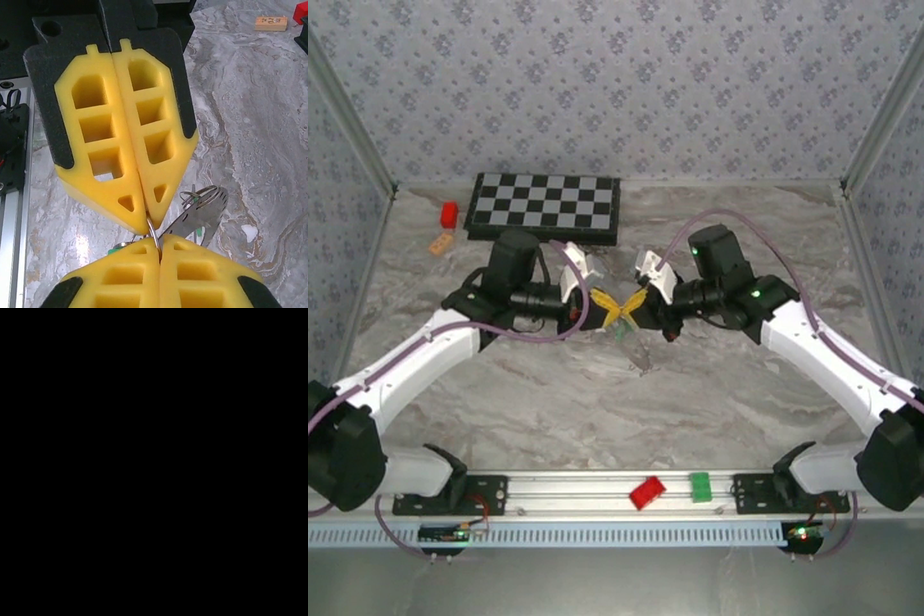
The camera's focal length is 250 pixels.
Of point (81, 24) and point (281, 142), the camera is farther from point (281, 142).
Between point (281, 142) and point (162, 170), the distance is 336 mm.
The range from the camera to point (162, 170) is 87 mm.
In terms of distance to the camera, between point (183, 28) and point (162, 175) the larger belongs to point (183, 28).
